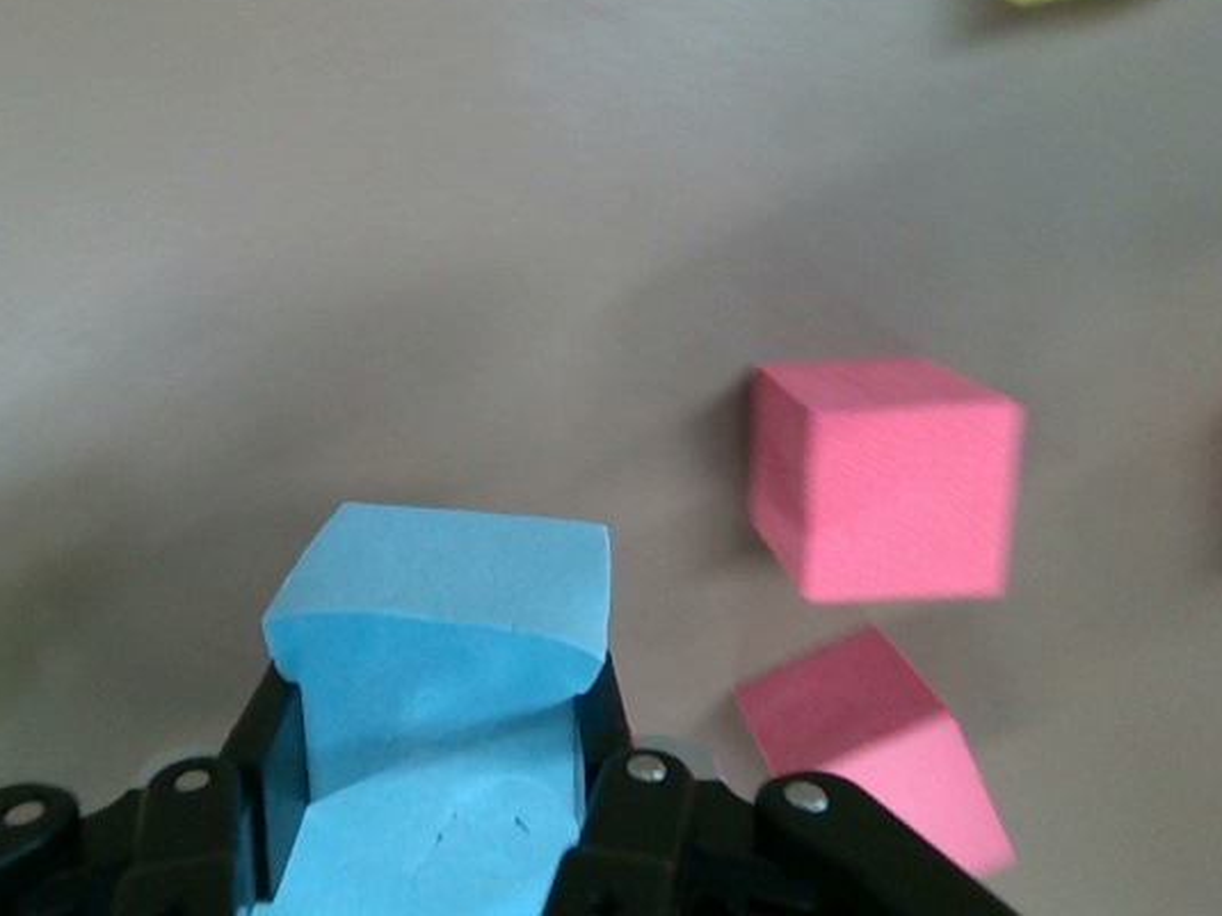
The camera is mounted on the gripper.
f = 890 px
The width across the red block at <885, 480> works out to 83 millimetres.
The range from the camera to the light blue block at <437, 702> is 136 millimetres.
The distance from the camera to the red block at <885, 480> is 261 millimetres.
The actual distance between the light blue block at <437, 702> and the red block at <885, 480> is close to 177 millimetres.
